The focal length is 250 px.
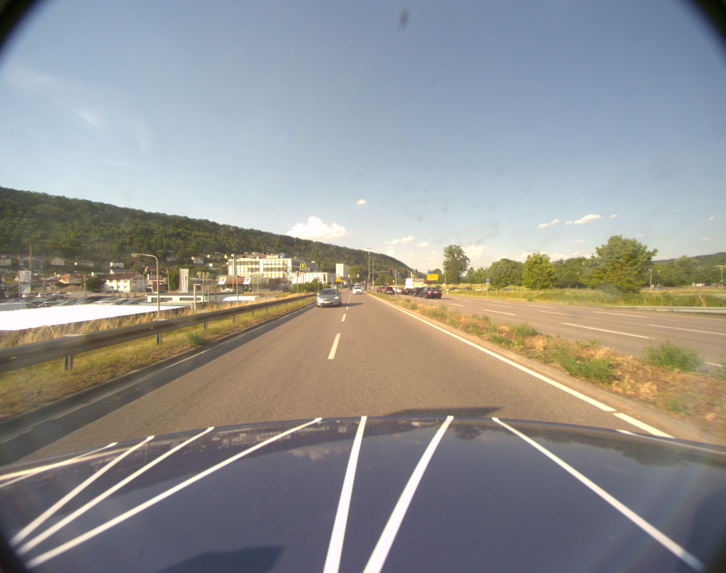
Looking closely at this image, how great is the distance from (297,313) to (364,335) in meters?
8.90

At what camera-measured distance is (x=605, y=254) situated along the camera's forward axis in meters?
33.1

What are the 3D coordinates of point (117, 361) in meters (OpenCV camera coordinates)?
(-5.32, 1.56, 5.49)

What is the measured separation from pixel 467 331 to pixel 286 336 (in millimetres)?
5990

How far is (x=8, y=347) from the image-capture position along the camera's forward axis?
4774mm

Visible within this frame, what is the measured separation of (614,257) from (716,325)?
2763cm

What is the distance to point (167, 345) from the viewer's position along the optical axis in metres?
6.85

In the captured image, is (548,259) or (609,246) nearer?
(609,246)

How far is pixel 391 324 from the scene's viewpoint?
1058cm

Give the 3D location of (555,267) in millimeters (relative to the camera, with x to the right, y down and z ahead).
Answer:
(35130, -3990, 46824)

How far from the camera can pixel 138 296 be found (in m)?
79.2

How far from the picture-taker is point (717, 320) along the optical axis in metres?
13.0

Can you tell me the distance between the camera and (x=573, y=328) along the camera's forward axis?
9.63 meters

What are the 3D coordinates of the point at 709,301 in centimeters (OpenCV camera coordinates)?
(2326, 79, 1717)

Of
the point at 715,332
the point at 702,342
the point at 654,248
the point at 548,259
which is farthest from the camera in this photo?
the point at 548,259

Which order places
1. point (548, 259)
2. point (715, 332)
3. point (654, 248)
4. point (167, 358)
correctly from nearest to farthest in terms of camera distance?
point (167, 358) < point (715, 332) < point (654, 248) < point (548, 259)

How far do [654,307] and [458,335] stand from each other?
59.7ft

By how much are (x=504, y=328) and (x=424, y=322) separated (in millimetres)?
3419

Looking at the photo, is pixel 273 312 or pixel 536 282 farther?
pixel 536 282

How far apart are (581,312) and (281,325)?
61.9ft

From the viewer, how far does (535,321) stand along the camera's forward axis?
11408 millimetres

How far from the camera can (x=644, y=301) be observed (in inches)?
817

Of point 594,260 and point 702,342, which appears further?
point 594,260
